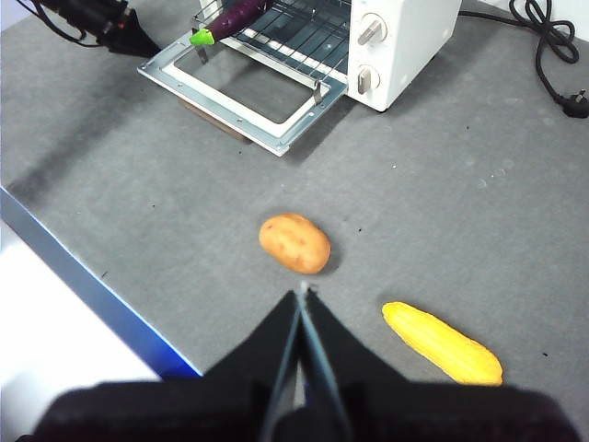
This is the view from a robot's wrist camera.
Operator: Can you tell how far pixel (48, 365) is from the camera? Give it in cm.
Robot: Roughly 47.1cm
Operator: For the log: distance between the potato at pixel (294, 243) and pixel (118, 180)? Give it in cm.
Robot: Roughly 29.2cm
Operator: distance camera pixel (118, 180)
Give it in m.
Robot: Roughly 0.594m
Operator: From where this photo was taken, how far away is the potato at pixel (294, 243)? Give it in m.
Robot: Roughly 0.476m
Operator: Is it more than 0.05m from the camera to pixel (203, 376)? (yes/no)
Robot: Yes
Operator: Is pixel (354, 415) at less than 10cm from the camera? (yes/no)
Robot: Yes
